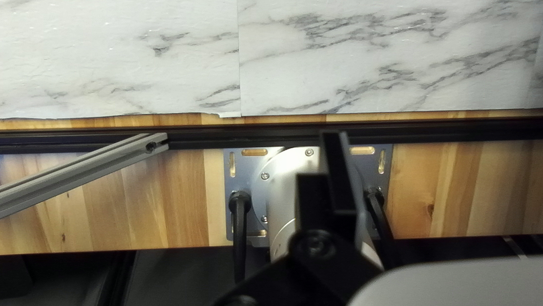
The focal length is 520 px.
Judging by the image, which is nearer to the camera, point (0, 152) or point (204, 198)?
point (0, 152)

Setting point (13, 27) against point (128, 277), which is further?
point (128, 277)

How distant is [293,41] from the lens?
1.669 ft

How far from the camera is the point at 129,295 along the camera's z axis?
98.9 cm

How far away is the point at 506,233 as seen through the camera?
0.638 metres

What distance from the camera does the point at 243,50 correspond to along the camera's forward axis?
510mm

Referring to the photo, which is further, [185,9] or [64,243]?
[64,243]

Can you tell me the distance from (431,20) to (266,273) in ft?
1.508

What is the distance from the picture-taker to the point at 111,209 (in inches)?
23.17

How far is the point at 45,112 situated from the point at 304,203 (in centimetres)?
46.9

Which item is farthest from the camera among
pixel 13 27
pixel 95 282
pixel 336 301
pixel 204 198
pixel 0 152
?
pixel 95 282

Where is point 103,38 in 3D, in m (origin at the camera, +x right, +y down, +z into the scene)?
(-0.162, -0.111, 0.497)

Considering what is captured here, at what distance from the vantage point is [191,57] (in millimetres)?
510

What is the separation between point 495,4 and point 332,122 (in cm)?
19.8

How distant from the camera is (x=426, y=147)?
0.574 m

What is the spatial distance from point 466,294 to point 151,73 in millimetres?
475

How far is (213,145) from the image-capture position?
1.779 feet

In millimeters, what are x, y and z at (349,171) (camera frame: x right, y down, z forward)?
(19, 4, 124)

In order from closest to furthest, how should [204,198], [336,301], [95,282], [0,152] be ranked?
1. [336,301]
2. [0,152]
3. [204,198]
4. [95,282]

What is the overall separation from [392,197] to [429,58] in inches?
6.63

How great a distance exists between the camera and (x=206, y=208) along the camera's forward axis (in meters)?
0.594

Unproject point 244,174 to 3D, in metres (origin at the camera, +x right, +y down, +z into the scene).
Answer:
(-0.030, 0.023, 0.573)

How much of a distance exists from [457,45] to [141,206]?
1.254 feet
